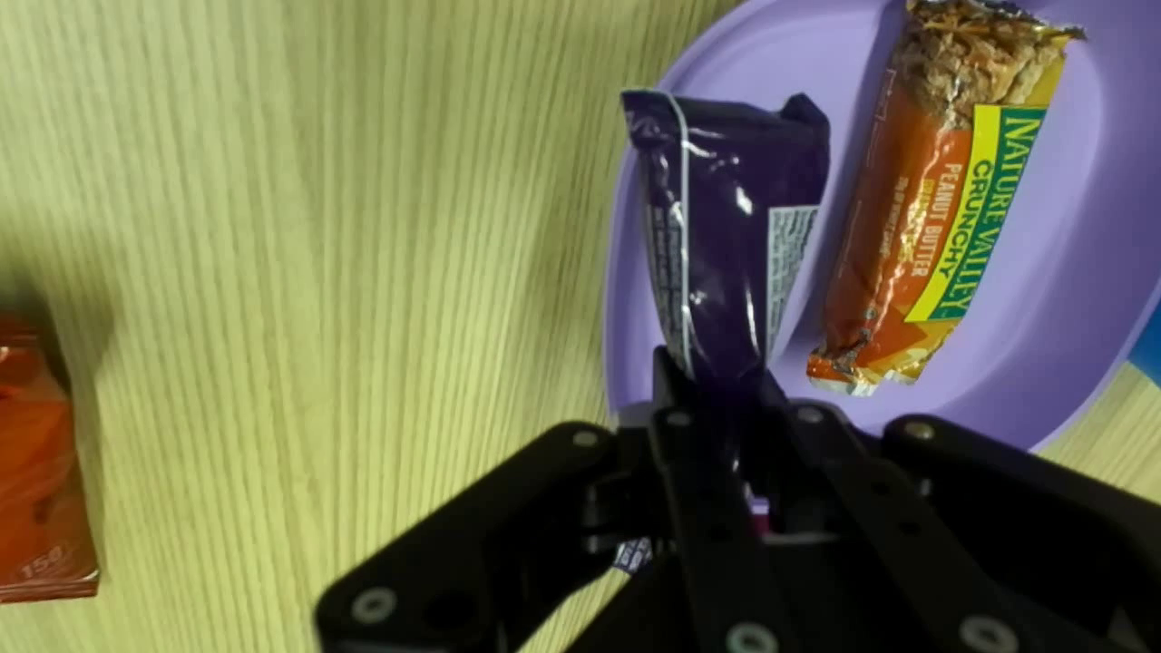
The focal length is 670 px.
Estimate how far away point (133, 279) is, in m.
0.209
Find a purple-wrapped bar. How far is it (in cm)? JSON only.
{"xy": [735, 217], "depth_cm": 11.7}
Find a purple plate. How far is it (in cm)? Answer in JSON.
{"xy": [1078, 300], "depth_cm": 24.6}
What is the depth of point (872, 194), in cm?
21.0
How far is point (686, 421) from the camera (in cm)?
12.8
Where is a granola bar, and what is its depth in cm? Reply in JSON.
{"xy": [935, 209], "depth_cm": 20.0}
